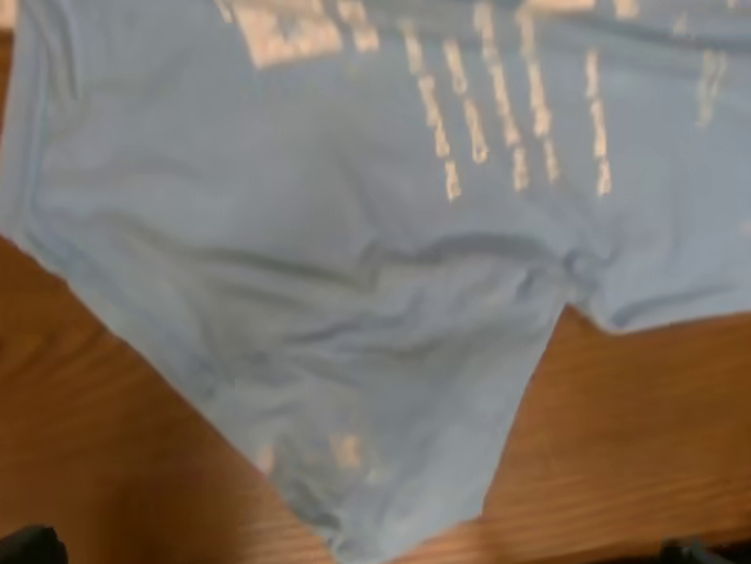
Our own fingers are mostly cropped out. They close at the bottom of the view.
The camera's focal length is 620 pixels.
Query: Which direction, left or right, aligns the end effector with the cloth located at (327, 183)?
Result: Should be left.
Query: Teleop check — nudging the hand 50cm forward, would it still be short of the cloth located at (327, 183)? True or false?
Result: False
